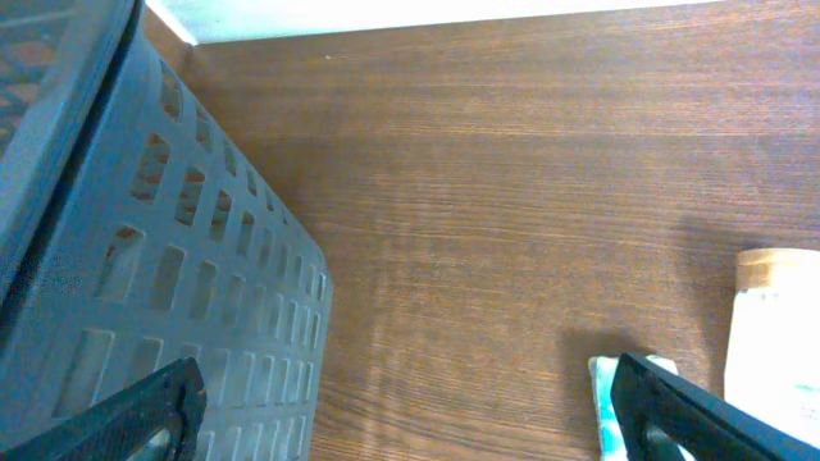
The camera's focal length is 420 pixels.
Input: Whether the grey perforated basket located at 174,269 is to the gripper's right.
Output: Nope.
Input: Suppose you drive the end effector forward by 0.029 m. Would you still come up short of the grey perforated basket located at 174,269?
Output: Yep.
